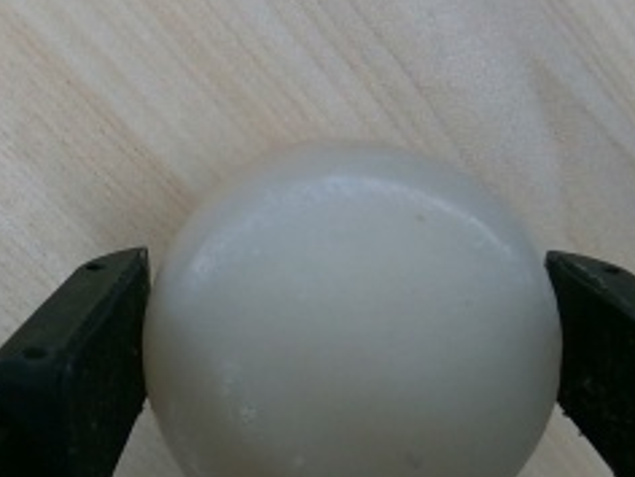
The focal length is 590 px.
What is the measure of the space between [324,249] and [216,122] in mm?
53

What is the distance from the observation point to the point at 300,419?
77 mm

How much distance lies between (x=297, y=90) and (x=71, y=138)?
0.045 metres

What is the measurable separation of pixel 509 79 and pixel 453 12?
0.060ft

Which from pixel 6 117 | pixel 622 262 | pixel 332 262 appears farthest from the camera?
pixel 622 262

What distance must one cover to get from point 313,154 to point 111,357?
0.038m

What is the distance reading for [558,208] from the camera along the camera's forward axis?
5.11 inches

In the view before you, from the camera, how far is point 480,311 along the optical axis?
0.077 meters

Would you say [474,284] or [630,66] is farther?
[630,66]

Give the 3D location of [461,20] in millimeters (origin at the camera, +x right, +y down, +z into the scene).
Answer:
(29, -44, 120)

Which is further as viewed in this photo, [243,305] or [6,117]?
[6,117]

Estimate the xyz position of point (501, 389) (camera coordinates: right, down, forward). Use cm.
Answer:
(2.5, 2.0, 7.9)

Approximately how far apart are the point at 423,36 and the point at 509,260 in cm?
6.0

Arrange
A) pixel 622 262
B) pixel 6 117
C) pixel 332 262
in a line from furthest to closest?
pixel 622 262, pixel 6 117, pixel 332 262

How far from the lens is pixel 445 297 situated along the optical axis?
0.076 m

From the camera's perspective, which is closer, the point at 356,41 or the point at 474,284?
the point at 474,284

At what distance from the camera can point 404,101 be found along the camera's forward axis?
121 millimetres

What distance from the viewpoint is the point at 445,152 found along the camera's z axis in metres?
0.124

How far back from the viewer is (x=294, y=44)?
11.6cm

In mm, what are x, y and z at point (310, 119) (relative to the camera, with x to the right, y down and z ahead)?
(-1, -24, 119)

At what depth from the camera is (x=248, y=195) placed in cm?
7.6

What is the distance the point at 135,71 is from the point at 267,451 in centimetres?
7.6

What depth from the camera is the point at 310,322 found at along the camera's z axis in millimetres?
75
